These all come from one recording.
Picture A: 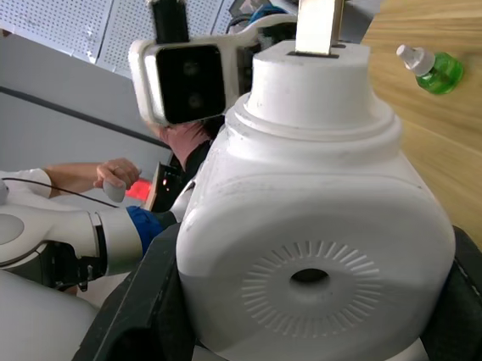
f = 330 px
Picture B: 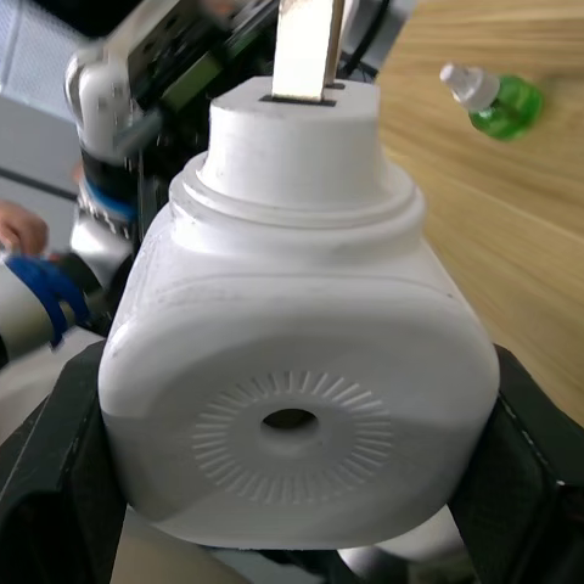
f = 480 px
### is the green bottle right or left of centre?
right

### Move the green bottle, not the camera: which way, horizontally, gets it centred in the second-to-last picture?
left

